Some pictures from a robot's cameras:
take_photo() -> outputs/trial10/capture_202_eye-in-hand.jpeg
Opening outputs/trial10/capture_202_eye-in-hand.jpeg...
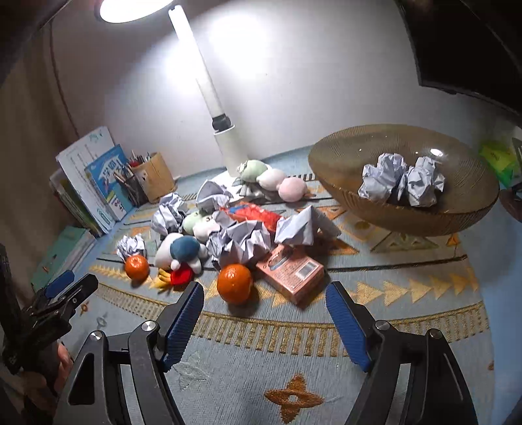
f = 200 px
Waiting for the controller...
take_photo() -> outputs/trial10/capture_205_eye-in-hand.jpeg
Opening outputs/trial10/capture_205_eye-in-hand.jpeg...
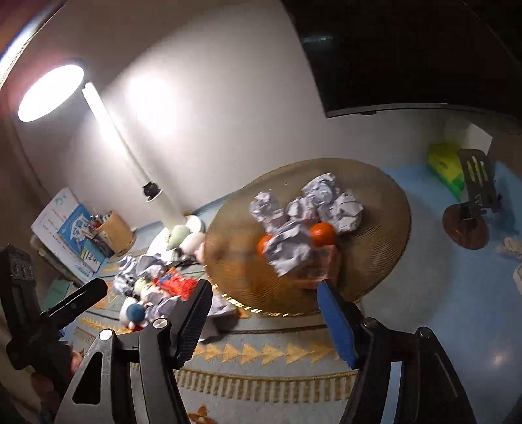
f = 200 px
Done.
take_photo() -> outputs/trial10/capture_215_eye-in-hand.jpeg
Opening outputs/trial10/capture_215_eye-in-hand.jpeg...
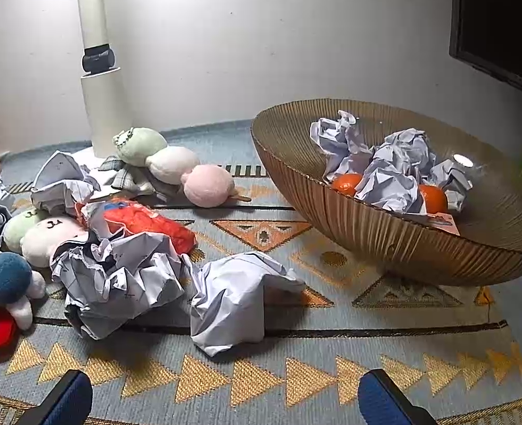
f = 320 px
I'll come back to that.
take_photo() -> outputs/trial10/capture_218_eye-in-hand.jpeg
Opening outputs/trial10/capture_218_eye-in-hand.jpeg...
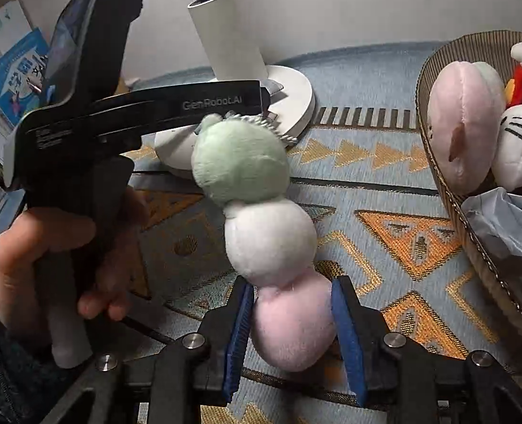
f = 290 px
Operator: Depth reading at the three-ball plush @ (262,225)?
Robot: 10.9 cm.
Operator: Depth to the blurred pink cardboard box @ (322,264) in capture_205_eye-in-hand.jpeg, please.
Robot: 22.4 cm.
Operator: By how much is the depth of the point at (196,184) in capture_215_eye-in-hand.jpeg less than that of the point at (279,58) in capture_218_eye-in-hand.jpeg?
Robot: 4.8 cm.
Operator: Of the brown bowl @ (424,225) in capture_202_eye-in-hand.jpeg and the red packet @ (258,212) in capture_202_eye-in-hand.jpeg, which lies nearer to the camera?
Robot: The brown bowl.
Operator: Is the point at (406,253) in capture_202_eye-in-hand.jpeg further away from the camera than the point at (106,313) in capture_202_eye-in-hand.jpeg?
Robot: No.
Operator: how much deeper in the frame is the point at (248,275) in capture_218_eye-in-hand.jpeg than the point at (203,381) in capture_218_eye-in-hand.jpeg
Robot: 4.4 cm.
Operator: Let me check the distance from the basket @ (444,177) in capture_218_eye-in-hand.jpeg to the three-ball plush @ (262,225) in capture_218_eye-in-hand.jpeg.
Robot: 7.0 cm.
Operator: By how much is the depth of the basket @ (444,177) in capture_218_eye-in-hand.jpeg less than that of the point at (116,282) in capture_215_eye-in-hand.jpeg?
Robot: 3.8 cm.
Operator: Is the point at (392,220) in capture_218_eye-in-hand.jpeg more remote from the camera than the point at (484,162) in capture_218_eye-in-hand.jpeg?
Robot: Yes.
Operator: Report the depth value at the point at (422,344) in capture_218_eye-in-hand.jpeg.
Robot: 11.8 cm.
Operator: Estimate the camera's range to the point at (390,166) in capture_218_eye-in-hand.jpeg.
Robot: 18.6 cm.
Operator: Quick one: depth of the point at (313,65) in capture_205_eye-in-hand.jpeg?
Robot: 17.3 cm.
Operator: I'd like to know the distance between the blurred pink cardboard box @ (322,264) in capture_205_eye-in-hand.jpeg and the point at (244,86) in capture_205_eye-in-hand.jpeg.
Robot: 31.5 cm.
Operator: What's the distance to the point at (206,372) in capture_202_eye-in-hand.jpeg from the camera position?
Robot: 14.4 cm.
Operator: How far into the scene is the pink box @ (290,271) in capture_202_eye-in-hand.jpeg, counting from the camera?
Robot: 18.3 cm.
